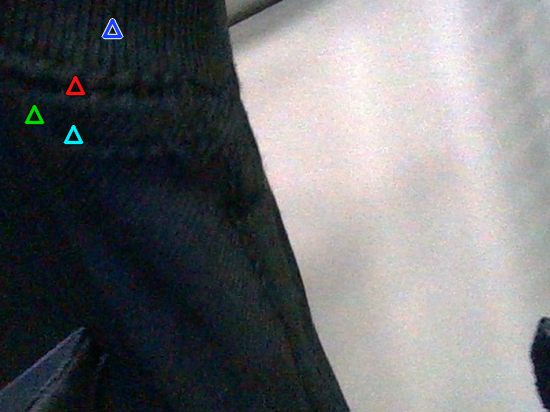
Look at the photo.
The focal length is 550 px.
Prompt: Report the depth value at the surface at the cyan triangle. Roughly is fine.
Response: roughly 7 centimeters

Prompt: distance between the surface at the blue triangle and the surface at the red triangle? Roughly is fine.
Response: roughly 1 centimeter

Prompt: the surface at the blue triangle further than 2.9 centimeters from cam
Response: yes

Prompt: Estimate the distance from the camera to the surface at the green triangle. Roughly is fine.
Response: roughly 7 centimeters

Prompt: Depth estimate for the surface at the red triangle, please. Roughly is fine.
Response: roughly 6 centimeters

